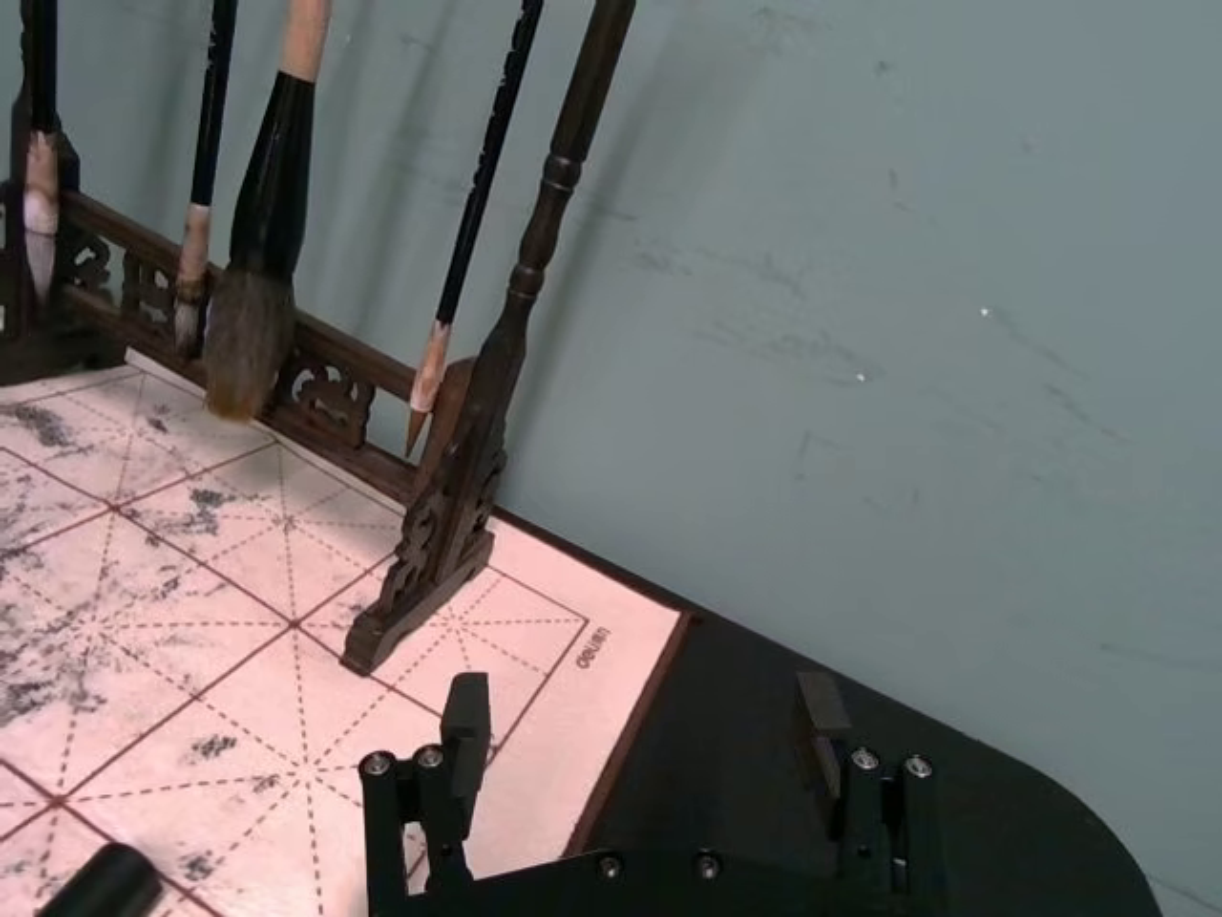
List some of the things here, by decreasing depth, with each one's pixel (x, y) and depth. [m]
1. wooden brush stand: [113, 291], 0.423 m
2. calligraphy brush: [41, 199], 0.329 m
3. calligraphy brush: [193, 251], 0.314 m
4. black cylindrical object: [42, 52], 0.306 m
5. white grid practice mat: [182, 587], 0.306 m
6. calligraphy brush: [251, 319], 0.295 m
7. black cylindrical object: [270, 218], 0.282 m
8. black cylindrical object: [222, 39], 0.277 m

